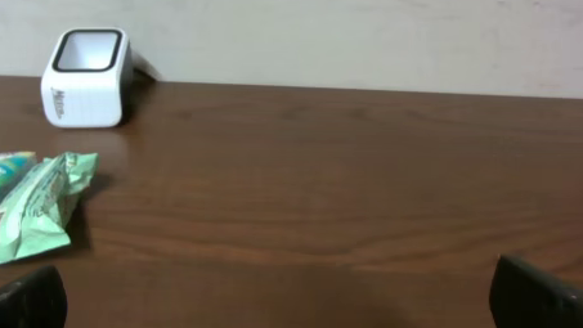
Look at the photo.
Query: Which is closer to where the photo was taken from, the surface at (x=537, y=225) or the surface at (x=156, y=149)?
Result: surface at (x=537, y=225)
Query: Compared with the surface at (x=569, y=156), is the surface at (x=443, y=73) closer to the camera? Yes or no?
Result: No.
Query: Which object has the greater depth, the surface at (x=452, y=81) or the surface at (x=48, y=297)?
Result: surface at (x=452, y=81)
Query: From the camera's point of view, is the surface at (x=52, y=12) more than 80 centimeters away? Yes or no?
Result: No.
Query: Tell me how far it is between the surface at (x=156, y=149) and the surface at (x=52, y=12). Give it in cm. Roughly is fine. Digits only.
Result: 29
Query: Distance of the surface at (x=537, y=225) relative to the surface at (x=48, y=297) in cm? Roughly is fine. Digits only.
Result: 39
